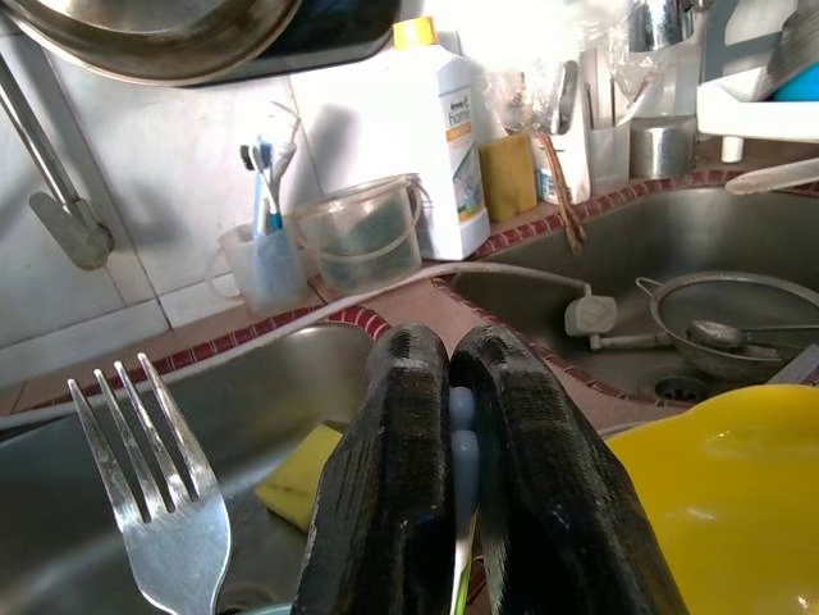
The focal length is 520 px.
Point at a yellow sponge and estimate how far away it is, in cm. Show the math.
Position in the image: (288, 490)
Edges: (279, 515), (309, 433)
Apparent span = sqrt((309 - 279)^2 + (515 - 433)^2) = 87 px
Physical span ≈ 8.3 cm
Depth = focal length * physical span / apparent span = 520 * 8.3 / 87 = 49.6 cm
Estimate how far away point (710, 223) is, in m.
0.635
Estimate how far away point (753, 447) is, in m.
0.194
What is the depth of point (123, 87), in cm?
44.8
